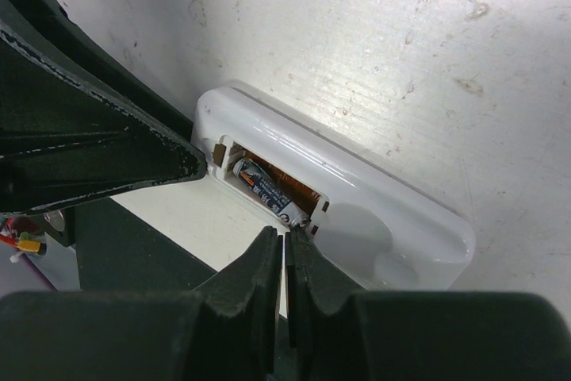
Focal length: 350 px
Q: What left-right shift would put the TCP in line with the remote control seen at (368, 210)? Round it.
A: Something like 0.03 m to the right.
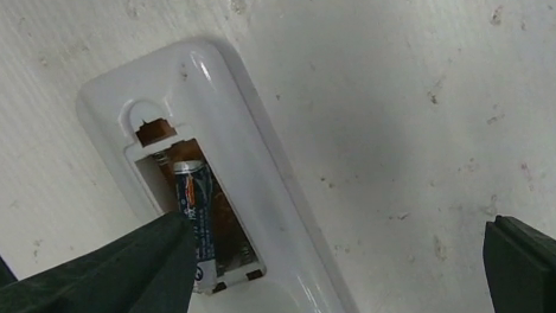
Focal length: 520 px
Q: What left-right shift would put the TCP in line with the remote control seen at (283, 217)? Round it.
A: Something like 0.02 m to the left.
